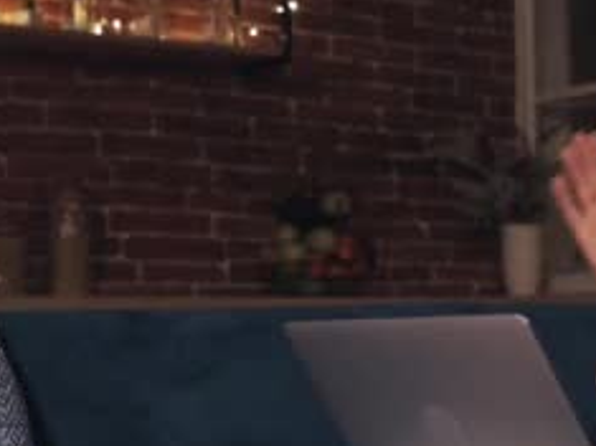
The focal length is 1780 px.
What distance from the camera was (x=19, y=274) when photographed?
4.48m

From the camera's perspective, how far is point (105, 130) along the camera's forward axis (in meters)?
4.76

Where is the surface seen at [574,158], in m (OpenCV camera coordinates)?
(0.29, -0.07, 1.87)

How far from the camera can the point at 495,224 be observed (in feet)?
16.8

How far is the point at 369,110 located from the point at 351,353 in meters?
3.48

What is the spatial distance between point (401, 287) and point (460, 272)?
241mm

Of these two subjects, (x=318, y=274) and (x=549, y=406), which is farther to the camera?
(x=318, y=274)

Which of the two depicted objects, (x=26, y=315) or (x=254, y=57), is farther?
(x=254, y=57)

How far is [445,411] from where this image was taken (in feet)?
5.39

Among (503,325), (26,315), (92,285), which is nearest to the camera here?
(503,325)

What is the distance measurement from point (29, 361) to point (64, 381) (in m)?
0.05

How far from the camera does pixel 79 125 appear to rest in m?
4.73

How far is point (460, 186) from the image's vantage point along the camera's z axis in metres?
5.07

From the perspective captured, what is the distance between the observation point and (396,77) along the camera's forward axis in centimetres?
523

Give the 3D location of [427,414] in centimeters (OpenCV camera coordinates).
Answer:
(12, 18, 167)

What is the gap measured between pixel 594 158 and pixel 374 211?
329cm

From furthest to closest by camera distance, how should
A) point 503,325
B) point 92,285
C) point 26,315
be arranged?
point 92,285 > point 26,315 > point 503,325

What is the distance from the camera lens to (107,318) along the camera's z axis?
2405 millimetres

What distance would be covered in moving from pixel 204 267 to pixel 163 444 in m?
2.50

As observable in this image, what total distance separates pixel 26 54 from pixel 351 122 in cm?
99

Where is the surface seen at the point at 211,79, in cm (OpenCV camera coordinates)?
(-24, -39, 493)

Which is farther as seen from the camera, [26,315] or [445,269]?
[445,269]

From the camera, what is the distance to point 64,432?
233cm
